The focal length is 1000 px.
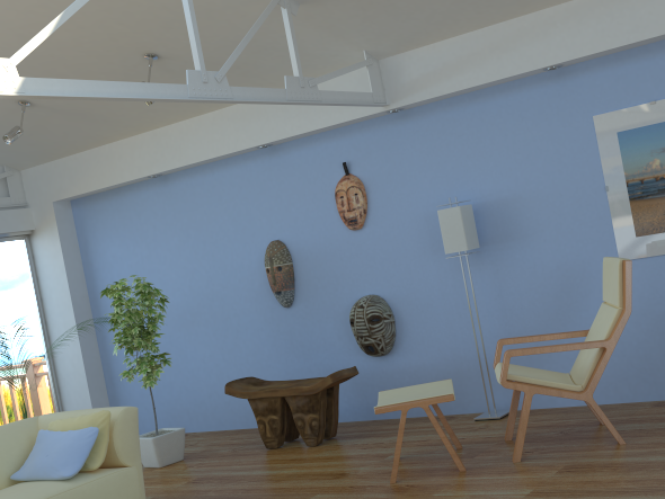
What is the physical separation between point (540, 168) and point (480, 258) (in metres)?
0.76

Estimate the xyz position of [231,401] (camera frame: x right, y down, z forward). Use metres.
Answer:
(-0.83, 1.26, 8.32)

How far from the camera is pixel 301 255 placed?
7738mm

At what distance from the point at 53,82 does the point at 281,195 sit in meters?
3.32

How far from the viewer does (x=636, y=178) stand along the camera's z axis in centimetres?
616

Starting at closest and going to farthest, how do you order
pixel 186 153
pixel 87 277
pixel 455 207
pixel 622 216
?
pixel 622 216
pixel 455 207
pixel 186 153
pixel 87 277

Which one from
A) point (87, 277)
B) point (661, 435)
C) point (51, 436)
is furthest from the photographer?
point (87, 277)

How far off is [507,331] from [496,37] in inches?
77.6

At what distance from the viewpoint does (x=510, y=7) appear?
6189mm

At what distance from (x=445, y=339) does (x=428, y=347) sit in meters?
0.16

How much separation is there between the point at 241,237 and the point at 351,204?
1.14 metres

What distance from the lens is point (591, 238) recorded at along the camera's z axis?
6.38 metres

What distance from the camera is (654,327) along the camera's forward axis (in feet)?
20.4

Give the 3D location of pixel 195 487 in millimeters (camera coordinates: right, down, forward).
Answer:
(-867, 1509, 6364)

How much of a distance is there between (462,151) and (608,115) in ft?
3.46

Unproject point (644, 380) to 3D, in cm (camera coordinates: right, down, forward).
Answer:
(198, 83, 628)

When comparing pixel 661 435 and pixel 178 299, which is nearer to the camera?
pixel 661 435

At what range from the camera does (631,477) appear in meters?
4.67

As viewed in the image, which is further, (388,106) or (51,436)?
(388,106)

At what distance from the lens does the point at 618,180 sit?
6.23m

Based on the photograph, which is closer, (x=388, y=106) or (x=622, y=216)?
(x=622, y=216)

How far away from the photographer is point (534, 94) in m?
6.50

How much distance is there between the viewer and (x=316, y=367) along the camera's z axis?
7773 millimetres
